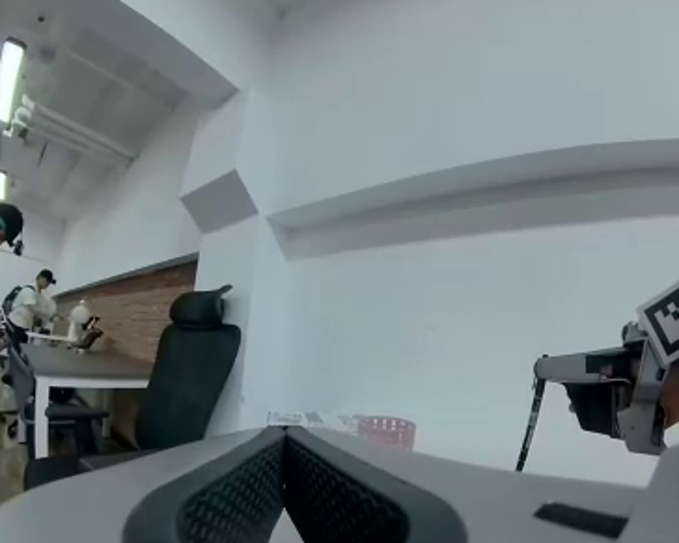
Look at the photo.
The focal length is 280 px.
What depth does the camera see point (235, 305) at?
104.4 centimetres
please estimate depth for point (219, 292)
93.4 centimetres
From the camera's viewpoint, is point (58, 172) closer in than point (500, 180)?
no
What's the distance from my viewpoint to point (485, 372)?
78.4 centimetres
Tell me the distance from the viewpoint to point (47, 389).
71.1 centimetres
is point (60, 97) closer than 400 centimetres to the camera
yes
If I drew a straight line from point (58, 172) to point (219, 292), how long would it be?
416.4 centimetres
